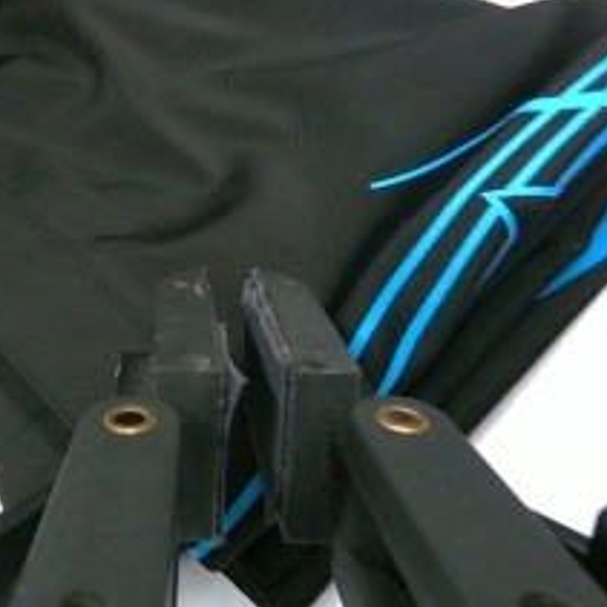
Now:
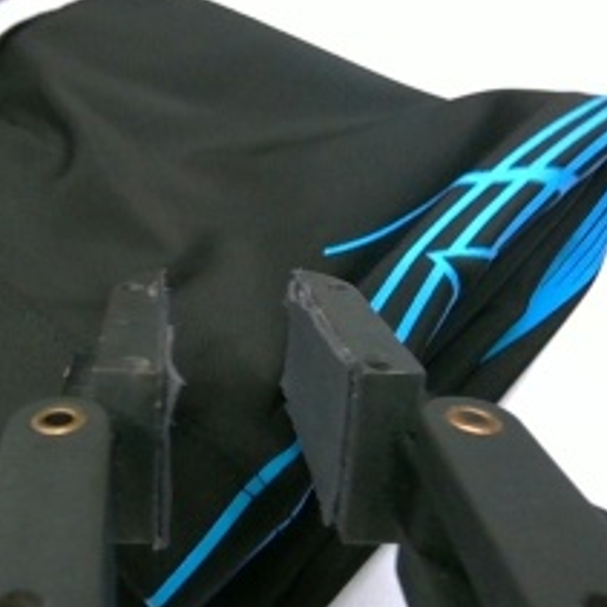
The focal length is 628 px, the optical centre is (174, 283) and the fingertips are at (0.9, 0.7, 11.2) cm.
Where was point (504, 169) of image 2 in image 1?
[576, 93]
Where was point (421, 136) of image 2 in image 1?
[481, 54]
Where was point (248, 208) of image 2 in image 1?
[289, 137]
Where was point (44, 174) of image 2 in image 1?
[74, 108]
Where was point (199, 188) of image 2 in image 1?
[237, 117]
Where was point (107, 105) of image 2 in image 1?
[135, 27]
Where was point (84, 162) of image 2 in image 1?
[114, 93]
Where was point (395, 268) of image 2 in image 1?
[445, 208]
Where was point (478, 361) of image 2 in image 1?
[535, 297]
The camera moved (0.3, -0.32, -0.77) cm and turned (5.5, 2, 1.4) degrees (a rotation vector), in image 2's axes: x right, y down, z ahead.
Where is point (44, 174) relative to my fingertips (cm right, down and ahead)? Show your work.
Match in image 1: (74, 108)
Lens distortion: small
With the camera's turn undone = (74, 108) rotated by (-5.5, -2, -1.4) degrees = (50, 173)
Parallax in x = 50 - 44 = 6 px, too small to triangulate
Estimated depth ≈ 18.6 cm
Right of the camera = (x - centre x) · depth / focal length = (44 - 174) · 18.6 / 628 = -3.9 cm
Down from the camera = (y - centre y) · depth / focal length = (174 - 283) · 18.6 / 628 = -3.2 cm
Offset = (right, down, depth) - fingertips = (-3.9, -3.2, 18.6) - (0.9, 0.7, 11.2) = (-4.8, -3.9, 7.4) cm
Would closing now pinch that exact spot? no
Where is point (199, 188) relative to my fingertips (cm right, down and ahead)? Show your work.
Match in image 1: (237, 117)
Lens distortion: small, but the point shifts too little to triangulate reliably
Estimated depth ≈ 17.5 cm
Right of the camera = (x - centre x) · depth / focal length = (199 - 174) · 17.5 / 628 = 0.7 cm
Down from the camera = (y - centre y) · depth / focal length = (188 - 283) · 17.5 / 628 = -2.6 cm
Offset = (right, down, depth) - fingertips = (0.7, -2.6, 17.5) - (0.9, 0.7, 11.2) = (-0.2, -3.3, 6.3) cm
Would closing now pinch that exact spot? no
